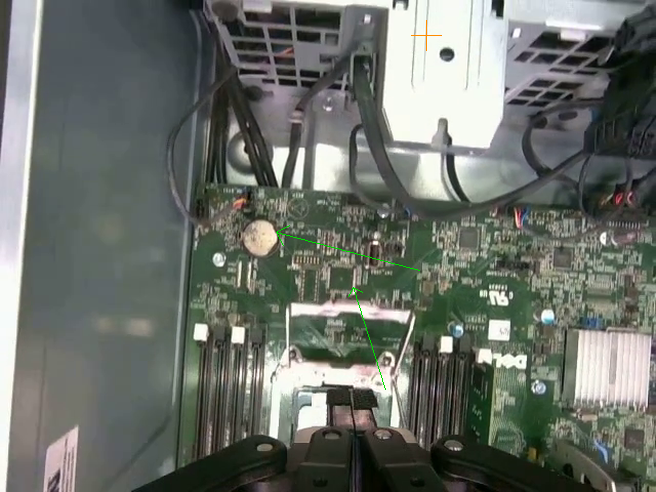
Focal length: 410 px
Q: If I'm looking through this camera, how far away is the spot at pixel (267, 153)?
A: approximately 25.2 centimetres
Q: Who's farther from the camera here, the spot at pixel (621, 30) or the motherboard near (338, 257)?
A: the motherboard near (338, 257)
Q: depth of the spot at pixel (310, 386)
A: approximately 23.6 centimetres
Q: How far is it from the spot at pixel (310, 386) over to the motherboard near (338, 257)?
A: approximately 7.7 centimetres
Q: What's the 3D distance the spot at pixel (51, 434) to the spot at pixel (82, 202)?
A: approximately 7.3 centimetres
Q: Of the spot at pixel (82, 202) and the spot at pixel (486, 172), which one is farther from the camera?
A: the spot at pixel (486, 172)
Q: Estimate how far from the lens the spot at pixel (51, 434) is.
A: approximately 12.4 centimetres
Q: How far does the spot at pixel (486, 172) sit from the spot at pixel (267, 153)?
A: approximately 14.0 centimetres
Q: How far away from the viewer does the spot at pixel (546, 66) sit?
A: approximately 20.0 centimetres
